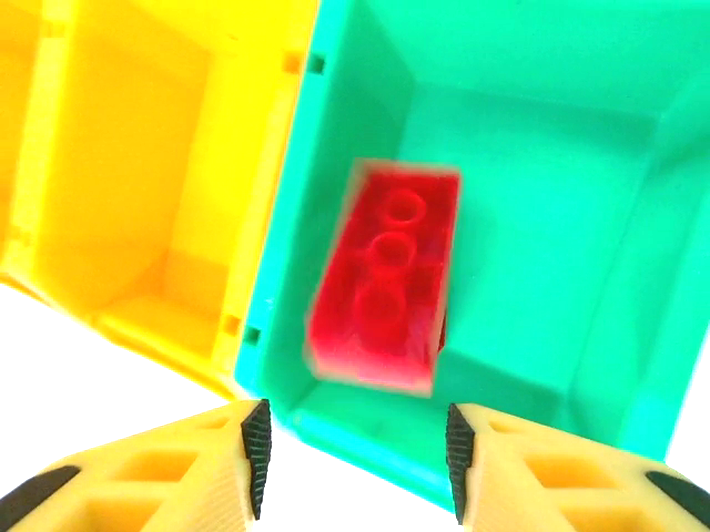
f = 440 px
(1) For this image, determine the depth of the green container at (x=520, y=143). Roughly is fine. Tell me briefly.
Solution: 180 mm or so.
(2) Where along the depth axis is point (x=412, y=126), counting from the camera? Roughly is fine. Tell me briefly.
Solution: Somewhere near 197 mm.
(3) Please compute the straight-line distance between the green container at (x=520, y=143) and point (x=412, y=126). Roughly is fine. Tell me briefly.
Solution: It comes to 48 mm.
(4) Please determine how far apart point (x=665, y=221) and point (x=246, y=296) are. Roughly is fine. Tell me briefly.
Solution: About 127 mm.
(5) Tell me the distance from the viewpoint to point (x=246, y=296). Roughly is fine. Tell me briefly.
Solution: 145 mm.
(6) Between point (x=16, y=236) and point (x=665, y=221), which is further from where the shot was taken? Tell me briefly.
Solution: That's point (x=16, y=236).
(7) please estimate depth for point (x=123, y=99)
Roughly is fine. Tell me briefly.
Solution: The depth is 203 mm.
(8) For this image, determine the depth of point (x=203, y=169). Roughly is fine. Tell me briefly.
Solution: It's 244 mm away.
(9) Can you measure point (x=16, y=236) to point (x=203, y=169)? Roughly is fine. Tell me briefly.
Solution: The distance is about 94 mm.
